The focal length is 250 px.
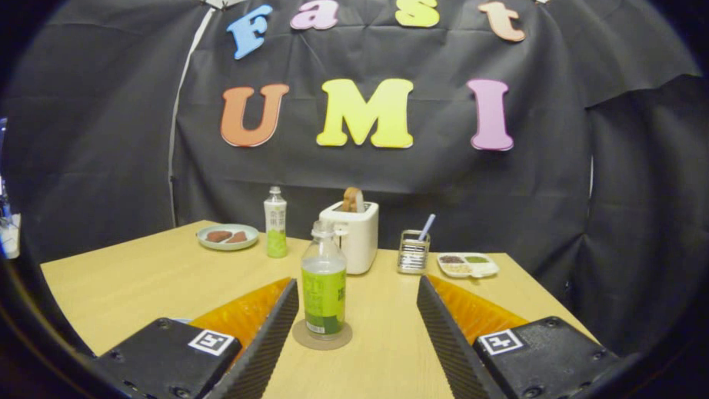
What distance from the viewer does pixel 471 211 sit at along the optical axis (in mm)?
787

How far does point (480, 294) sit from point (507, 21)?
117.2 cm

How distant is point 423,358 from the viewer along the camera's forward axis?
0.277 meters

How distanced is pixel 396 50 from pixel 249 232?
934mm

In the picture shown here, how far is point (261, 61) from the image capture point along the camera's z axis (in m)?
0.867

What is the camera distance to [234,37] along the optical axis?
2.850 ft

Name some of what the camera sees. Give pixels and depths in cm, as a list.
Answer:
- round coaster [323, 337]: 32.1 cm
- bottle [324, 281]: 30.0 cm
- toaster [354, 234]: 56.1 cm

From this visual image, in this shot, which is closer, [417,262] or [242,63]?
[417,262]

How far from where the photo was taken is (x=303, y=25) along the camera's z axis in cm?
81.2

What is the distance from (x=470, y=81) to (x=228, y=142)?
0.988 metres

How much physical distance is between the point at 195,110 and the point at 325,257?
3.541 ft

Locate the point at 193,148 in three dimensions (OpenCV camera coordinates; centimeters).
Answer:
(-72.9, -24.6, 92.1)

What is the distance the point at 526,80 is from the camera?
0.641 meters

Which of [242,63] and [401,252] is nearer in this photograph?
[401,252]

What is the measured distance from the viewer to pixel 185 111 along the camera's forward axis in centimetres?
90.8

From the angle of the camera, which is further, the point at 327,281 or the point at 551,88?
the point at 551,88

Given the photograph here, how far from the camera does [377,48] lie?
0.784 meters

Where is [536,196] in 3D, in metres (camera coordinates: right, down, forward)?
(0.633, 0.001, 0.694)
